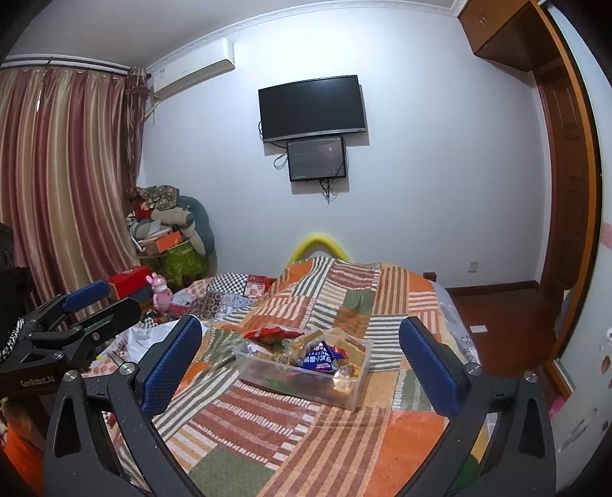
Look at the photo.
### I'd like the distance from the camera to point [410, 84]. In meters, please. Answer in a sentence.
The depth is 1.23 metres.

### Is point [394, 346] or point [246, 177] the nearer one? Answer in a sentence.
Point [394, 346] is in front.

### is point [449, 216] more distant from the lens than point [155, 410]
yes

